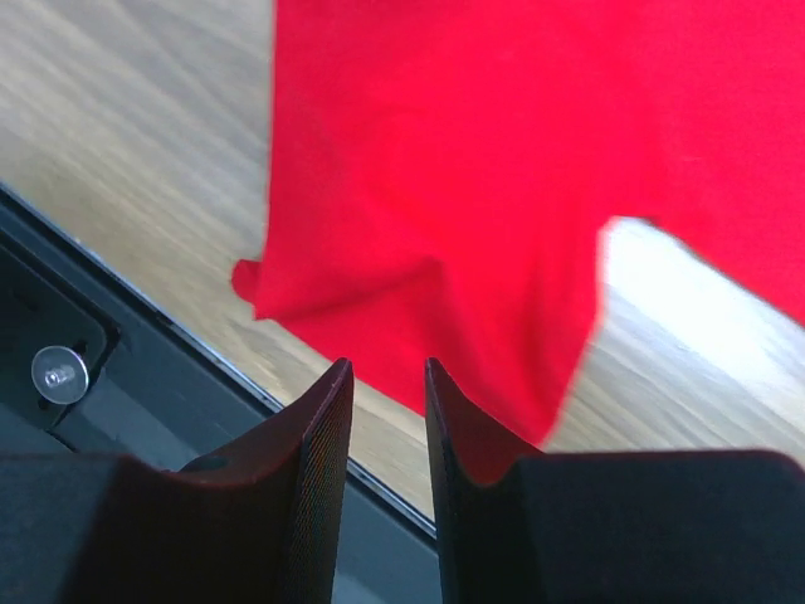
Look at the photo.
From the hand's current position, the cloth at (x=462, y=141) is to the right.
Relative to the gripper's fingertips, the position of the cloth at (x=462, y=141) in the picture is higher.
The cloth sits 204 mm from the camera.
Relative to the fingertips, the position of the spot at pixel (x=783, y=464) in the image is lower.
